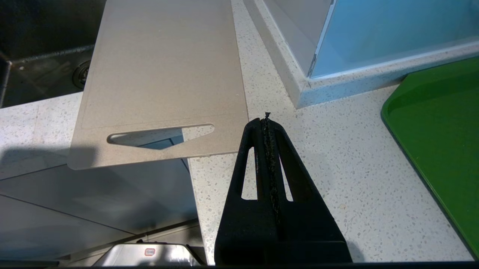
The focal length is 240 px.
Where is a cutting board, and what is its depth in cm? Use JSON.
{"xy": [160, 74], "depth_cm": 40.5}
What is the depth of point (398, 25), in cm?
29.5
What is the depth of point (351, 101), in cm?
38.1
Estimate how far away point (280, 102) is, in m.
0.381
